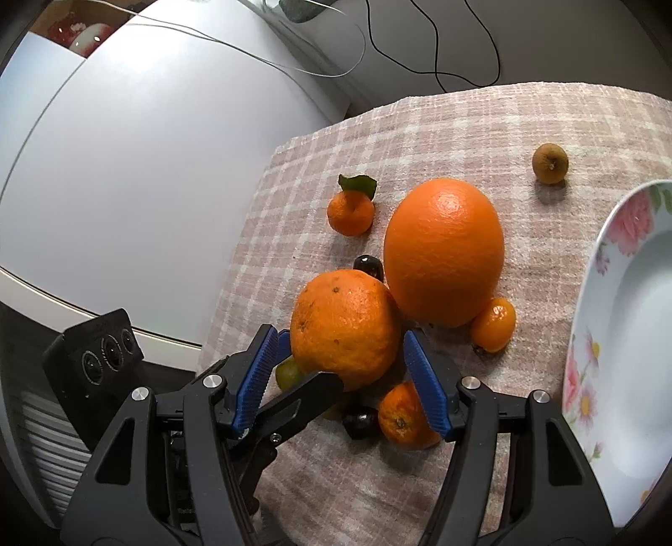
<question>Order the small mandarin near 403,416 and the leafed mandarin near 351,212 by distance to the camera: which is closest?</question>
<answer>The small mandarin.</answer>
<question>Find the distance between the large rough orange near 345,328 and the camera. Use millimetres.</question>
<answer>126 millimetres.</answer>
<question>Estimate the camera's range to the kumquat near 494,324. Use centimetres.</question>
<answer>10.9 centimetres.</answer>
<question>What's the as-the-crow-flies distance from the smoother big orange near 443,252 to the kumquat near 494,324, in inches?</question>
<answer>1.9 inches.</answer>
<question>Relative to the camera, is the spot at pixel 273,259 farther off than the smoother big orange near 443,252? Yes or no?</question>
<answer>Yes.</answer>
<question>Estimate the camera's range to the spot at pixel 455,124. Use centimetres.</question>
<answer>18.8 centimetres.</answer>
